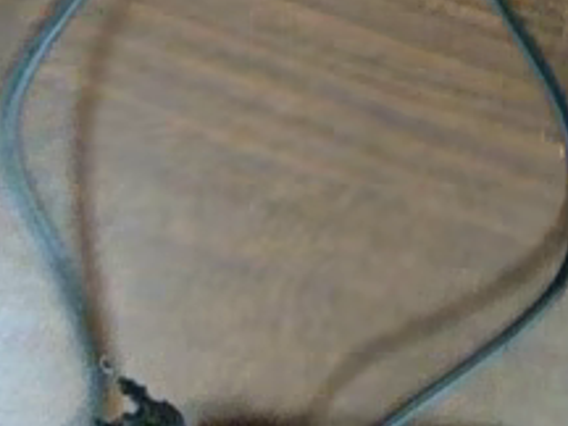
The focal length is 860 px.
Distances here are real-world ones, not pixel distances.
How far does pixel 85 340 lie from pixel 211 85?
0.232 feet

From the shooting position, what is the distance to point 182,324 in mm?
215

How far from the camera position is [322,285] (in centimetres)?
20.3

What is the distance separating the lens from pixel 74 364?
0.739ft

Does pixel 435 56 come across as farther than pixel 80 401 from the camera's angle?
No

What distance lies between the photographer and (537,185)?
182 mm

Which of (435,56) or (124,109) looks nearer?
(435,56)

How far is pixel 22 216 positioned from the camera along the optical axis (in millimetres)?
216

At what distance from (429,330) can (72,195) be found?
0.087 meters

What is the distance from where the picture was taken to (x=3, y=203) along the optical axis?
216mm

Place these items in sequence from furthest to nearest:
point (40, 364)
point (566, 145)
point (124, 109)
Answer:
point (40, 364) > point (124, 109) > point (566, 145)

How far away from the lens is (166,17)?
0.630ft

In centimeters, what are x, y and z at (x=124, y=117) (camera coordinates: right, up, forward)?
(-3.3, 2.1, 20.2)

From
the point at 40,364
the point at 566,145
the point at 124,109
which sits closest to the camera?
the point at 566,145

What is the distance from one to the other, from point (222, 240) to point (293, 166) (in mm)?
25

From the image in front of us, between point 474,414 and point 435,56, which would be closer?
point 435,56

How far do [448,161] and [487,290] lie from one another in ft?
0.104

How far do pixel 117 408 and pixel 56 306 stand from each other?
0.029 metres

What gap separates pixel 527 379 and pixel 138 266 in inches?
3.71

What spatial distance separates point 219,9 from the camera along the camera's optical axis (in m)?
0.188

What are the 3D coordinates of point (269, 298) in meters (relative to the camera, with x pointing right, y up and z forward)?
(-0.002, -0.020, 0.207)

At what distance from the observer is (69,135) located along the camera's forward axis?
8.13 inches

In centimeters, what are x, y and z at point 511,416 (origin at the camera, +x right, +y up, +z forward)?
(5.4, -4.9, 20.1)
